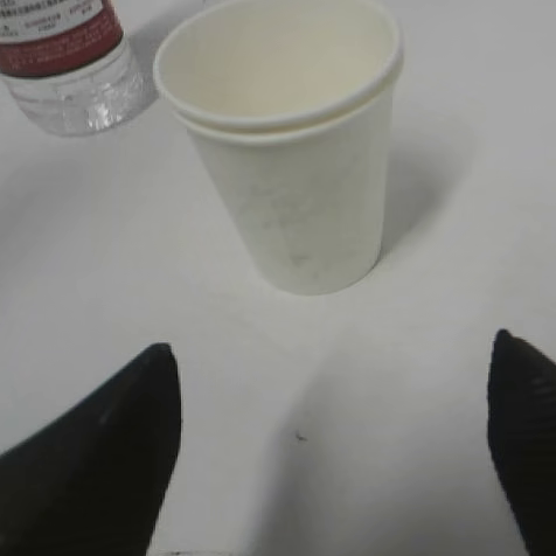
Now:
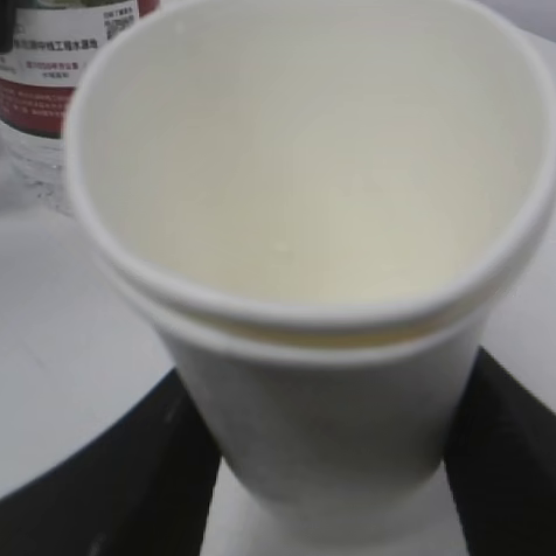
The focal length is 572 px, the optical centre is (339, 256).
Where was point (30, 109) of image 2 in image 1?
[35, 58]
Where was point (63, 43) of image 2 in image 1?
[46, 2]
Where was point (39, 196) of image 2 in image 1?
[53, 129]
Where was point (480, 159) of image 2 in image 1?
out of view
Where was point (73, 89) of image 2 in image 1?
[61, 34]
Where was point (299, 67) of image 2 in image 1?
out of view
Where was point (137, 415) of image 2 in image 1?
on the gripper
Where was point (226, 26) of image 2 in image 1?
out of view
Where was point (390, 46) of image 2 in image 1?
out of view
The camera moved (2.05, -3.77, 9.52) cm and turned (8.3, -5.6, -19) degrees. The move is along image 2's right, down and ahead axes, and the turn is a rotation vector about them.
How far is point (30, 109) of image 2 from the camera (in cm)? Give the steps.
Same point in image 1: (35, 58)
Lens distortion: small
Corrected for the turn = (35, 58) rotated by (-8.3, 5.6, 19) degrees = (175, 81)
Parallax in x = 175 - 30 = 145 px
Pixels from centre = 175 - 339 = -164 px
Depth = (focal length * move right - pixels from centre * move ahead) / parallax = (572 * 2.05 - (-164) * 9.52) / 145 = (1172.6 - (-1561.28)) / 145 = 2733.88 / 145 = 18.9 cm
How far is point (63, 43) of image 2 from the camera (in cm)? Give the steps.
Same point in image 1: (46, 2)
Lens distortion: small
Corrected for the turn = (46, 2) rotated by (-8.3, 5.6, 19) degrees = (202, 38)
Parallax in x = 202 - 63 = 139 px
Pixels from centre = 202 - 339 = -137 px
Depth = (focal length * move right - pixels from centre * move ahead) / parallax = (572 * 2.05 - (-137) * 9.52) / 139 = (1172.6 - (-1304.24)) / 139 = 2476.84 / 139 = 17.8 cm
